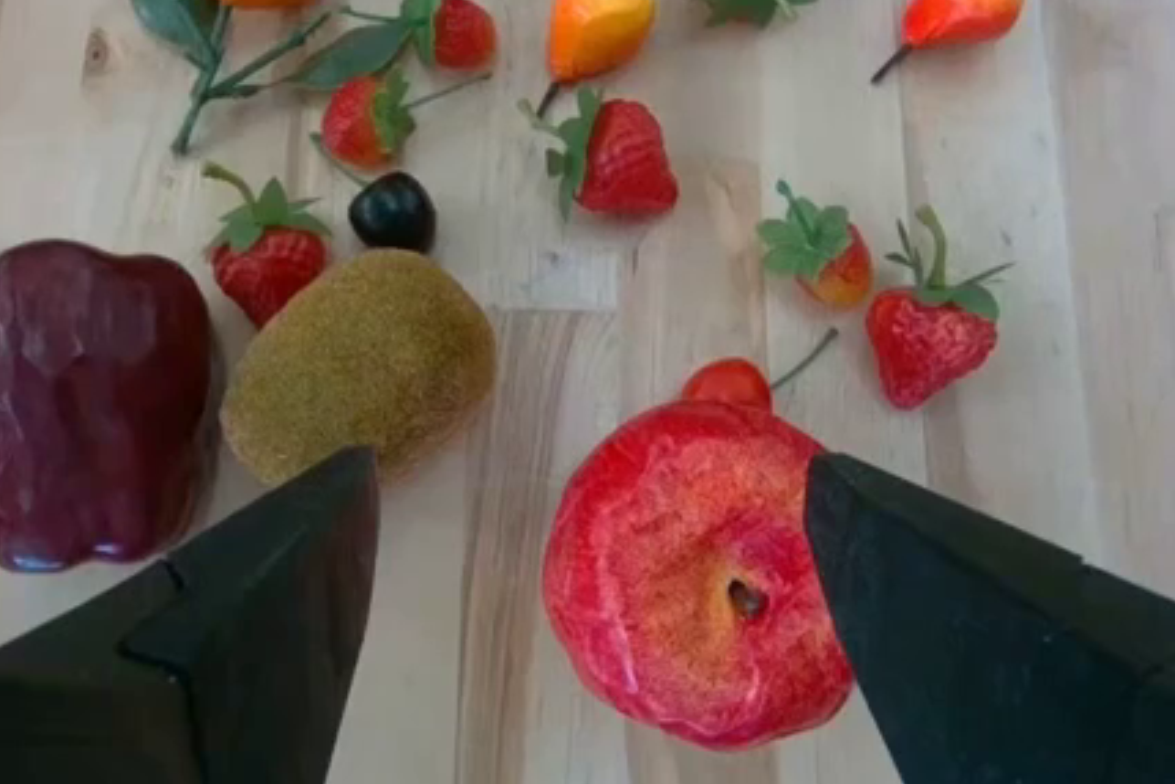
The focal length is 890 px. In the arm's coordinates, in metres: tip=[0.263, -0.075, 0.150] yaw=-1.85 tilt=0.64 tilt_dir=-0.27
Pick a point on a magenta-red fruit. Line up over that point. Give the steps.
Magenta-red fruit: at (697, 568)
Spot straight below the gripper: (566, 534)
Error right in the image ≈ 0.026 m
Error up in the image ≈ -0.008 m
Image right, in the arm's axes = (cos(yaw), sin(yaw)) = (cos(-1.85), sin(-1.85)) = (-0.276, -0.961)
Image up, in the arm's axes = (-sin(yaw), cos(yaw)) = (0.961, -0.276)
Move = error right × image right + error up × image up = 0.026 × (-0.276, -0.961) + (-0.008) × (0.961, -0.276) = (-0.015, -0.023) m
Goal = tip + move = (0.263, -0.075) + (-0.015, -0.023) = (0.248, -0.098) m
Length of the move = √((-0.015)² + (-0.023)²) = 0.027 m
Lined up before moving (within 0.02 m)? 0.027 ≥ 0.02, so no
